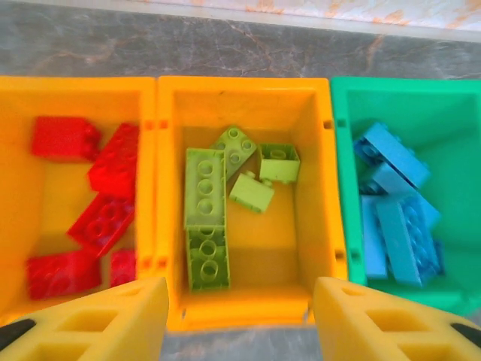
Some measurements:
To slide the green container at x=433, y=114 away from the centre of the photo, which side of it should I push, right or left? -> left
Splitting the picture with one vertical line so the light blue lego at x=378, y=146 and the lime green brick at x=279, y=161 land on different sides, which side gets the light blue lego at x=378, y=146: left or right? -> right
